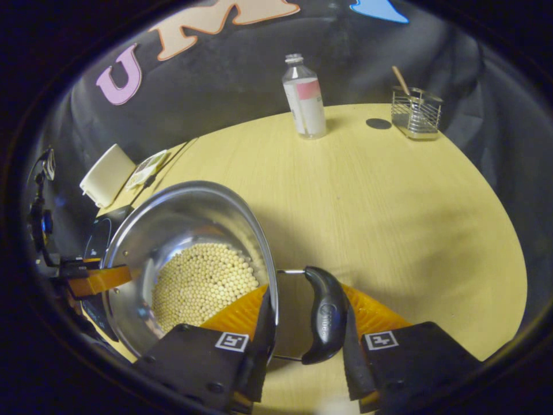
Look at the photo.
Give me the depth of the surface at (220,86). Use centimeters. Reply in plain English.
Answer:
The z-distance from the camera to the surface at (220,86) is 37.9 cm.
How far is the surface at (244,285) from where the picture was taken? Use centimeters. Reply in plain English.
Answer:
The surface at (244,285) is at a depth of 18.6 cm.
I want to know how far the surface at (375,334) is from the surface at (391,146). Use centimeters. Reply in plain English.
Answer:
The actual distance between the surface at (375,334) and the surface at (391,146) is close to 31.7 cm.
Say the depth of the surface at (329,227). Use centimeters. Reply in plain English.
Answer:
Relative to the camera, the surface at (329,227) sits at a depth of 20.7 cm.
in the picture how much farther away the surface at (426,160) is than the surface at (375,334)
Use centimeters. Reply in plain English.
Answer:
The extra depth of the surface at (426,160) over the surface at (375,334) is 16.1 cm.
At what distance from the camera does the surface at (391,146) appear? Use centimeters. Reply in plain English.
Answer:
The distance between the lens and the surface at (391,146) is 26.0 cm.
